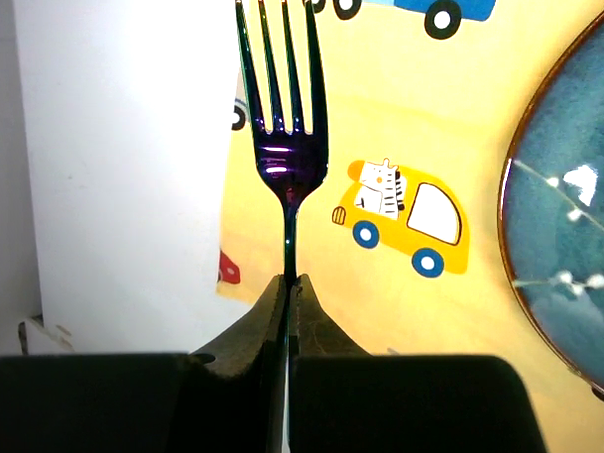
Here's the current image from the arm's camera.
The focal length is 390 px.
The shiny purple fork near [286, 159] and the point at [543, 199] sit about 13.0 centimeters from each other.
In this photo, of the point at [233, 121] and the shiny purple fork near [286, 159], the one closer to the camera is the shiny purple fork near [286, 159].
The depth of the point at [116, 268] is 39.6 centimeters.
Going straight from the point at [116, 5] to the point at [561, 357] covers 37.2 centimeters.
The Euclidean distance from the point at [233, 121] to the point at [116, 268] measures 21.8 centimeters.
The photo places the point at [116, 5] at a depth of 29.9 centimeters.
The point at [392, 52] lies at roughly 21.1 centimeters from the camera.
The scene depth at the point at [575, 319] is 18.6 centimeters.
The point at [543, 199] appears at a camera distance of 18.0 centimeters.
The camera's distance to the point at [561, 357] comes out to 18.6 centimeters.
